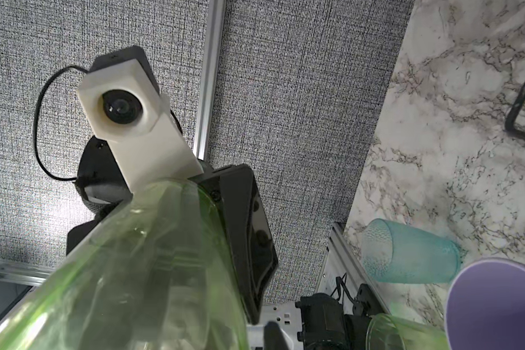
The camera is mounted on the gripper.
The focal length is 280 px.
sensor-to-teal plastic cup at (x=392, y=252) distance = 341 millimeters.
